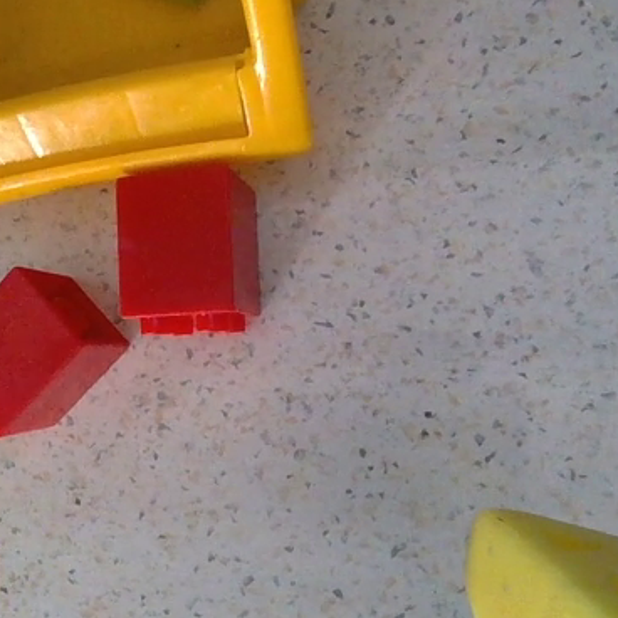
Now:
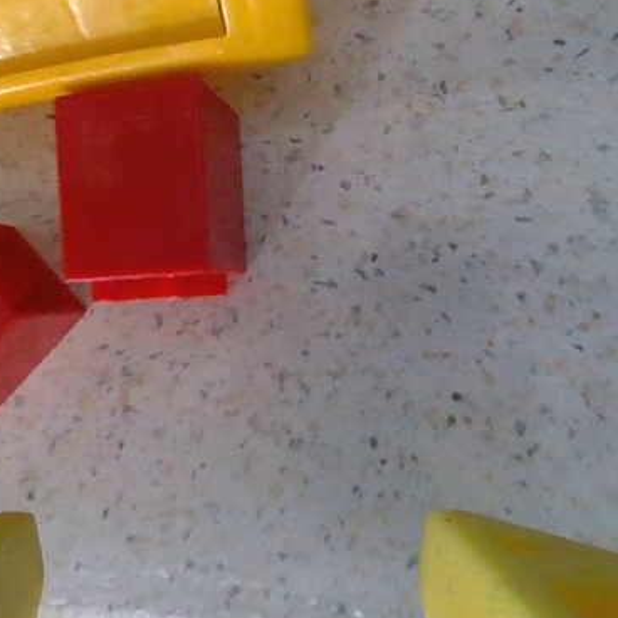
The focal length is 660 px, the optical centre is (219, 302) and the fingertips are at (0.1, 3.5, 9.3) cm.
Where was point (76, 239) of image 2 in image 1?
[129, 284]
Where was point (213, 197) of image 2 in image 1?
[236, 254]
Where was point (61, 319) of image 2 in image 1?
[111, 351]
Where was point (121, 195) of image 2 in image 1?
[166, 251]
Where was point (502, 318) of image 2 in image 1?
[463, 351]
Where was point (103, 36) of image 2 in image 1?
[155, 134]
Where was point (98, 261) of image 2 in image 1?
[146, 301]
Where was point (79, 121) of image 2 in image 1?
[134, 195]
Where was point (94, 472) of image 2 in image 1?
[132, 480]
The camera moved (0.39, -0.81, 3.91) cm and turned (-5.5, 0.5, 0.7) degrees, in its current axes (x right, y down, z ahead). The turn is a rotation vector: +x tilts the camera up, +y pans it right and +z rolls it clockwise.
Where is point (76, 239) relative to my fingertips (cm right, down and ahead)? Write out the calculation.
Same point in image 1: (129, 284)
Lens distortion: small
Without the rotation = (129, 284) rotated by (5.5, -0.5, -0.7) degrees = (122, 221)
Disparity in x = 122 - 76 = 46 px
Pixels from centre = 122 - 219 = -97 px
Depth = (focal length * move right - pixels from centre * move ahead) / disparity = (660 * 0.39 - (-97) * 3.91) / 46 = (257.4 - (-379.27)) / 46 = 636.67 / 46 = 13.8 cm
Right of the camera = (x - centre x) * depth / focal length = (76 - 219) * 13.8 / 660 = -3.0 cm
Down from the camera = (y - centre y) * depth / focal length = (239 - 302) * 13.8 / 660 = -1.3 cm
From the fingertips = (right, down, depth) - fingertips = (-3.0, -1.3, 13.8) - (0.1, 3.5, 9.3) = (-3.1, -4.8, 4.5) cm
Would the fingertips close on that exact spot? no
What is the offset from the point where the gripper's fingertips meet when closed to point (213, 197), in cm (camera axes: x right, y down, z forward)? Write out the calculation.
Same point in image 1: (236, 254)
Lens distortion: small
Without the rotation = (236, 254) rotated by (5.5, -0.5, -0.7) degrees = (229, 190)
Disparity in x = 229 - 213 = 16 px
Pixels from centre = 229 - 219 = 10 px
Depth = (focal length * move right - pixels from centre * move ahead) / disparity = (660 * 0.39 - 10 * 3.91) / 16 = (257.4 - 39.1) / 16 = 218.3 / 16 = 13.6 cm
Right of the camera = (x - centre x) * depth / focal length = (213 - 219) * 13.6 / 660 = -0.1 cm
Down from the camera = (y - centre y) * depth / focal length = (197 - 302) * 13.6 / 660 = -2.2 cm
From the fingertips = (right, down, depth) - fingertips = (-0.1, -2.2, 13.6) - (0.1, 3.5, 9.3) = (-0.2, -5.7, 4.3) cm
Would the fingertips close on that exact spot? no
